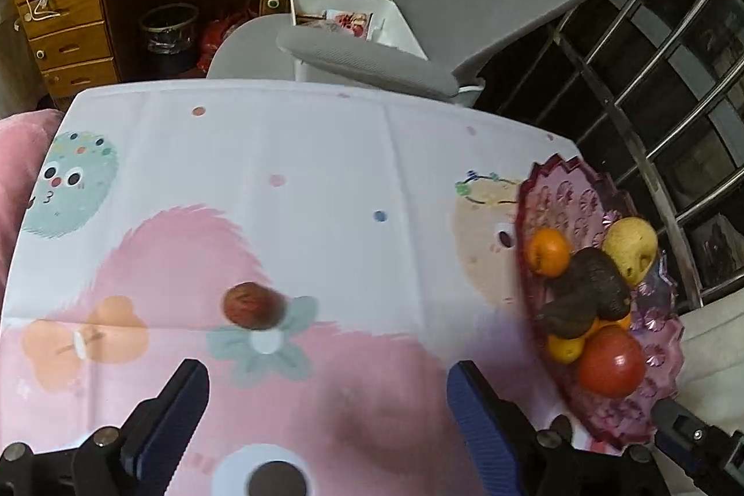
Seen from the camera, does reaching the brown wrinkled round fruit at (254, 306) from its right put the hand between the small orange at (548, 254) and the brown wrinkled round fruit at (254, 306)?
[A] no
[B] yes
[B] yes
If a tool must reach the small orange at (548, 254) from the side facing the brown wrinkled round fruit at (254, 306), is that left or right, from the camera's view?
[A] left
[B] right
[A] left
